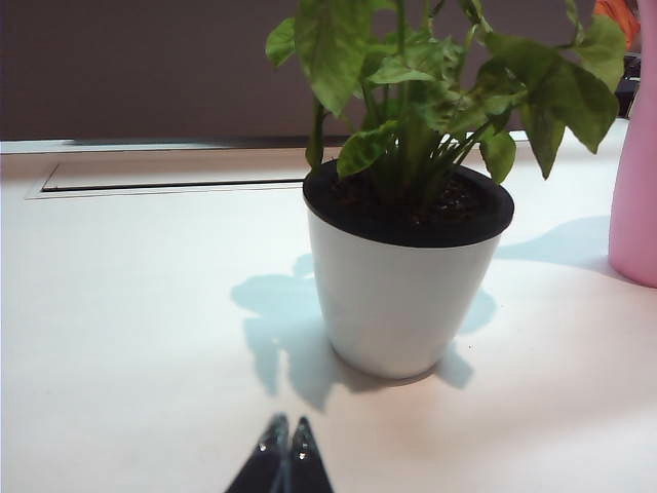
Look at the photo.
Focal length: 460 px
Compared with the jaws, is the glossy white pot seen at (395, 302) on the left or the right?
right
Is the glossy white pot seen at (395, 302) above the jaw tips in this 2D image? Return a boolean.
true
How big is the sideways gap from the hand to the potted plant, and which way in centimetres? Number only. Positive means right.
+4.7
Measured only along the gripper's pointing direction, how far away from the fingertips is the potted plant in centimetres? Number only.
17.4
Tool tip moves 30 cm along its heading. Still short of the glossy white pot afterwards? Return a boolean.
false
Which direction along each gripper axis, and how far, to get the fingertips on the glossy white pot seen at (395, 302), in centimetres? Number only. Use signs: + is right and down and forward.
[+4.2, +8.2, +16.1]
